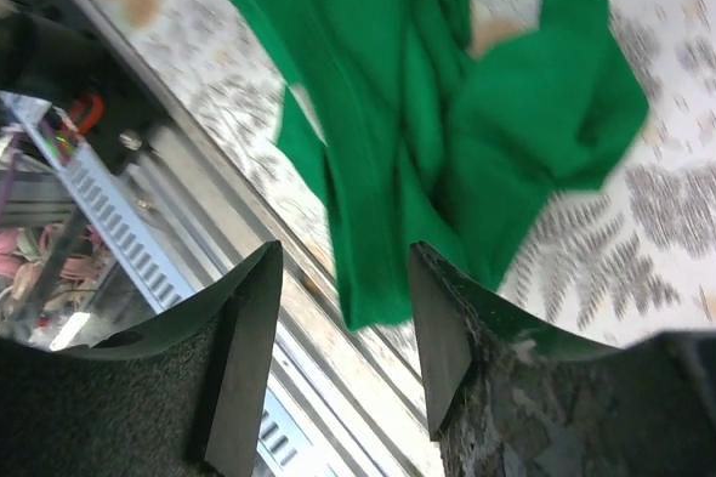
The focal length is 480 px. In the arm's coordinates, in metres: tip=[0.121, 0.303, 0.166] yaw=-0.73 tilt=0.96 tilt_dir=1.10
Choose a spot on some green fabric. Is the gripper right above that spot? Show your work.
Green fabric: pixel (447, 149)
Where the gripper would land: (440, 230)
Error right in the picture ≈ 0.014 m
Error up in the picture ≈ 0.045 m
Picture right, in the arm's axes = (cos(yaw), sin(yaw)) = (cos(-0.73), sin(-0.73)) = (0.745, -0.667)
Picture up, in the arm's axes = (-sin(yaw), cos(yaw)) = (0.667, 0.745)
Move = error right · picture right + error up · picture up = 0.014 · (0.745, -0.667) + 0.045 · (0.667, 0.745) = (0.040, 0.024) m
New position = tip + move = (0.121, 0.303) + (0.040, 0.024) = (0.161, 0.327) m
Distance to move = √(0.040² + 0.024²) = 0.047 m
Lined up (within 0.02 m)? 0.047 ≥ 0.02, so no
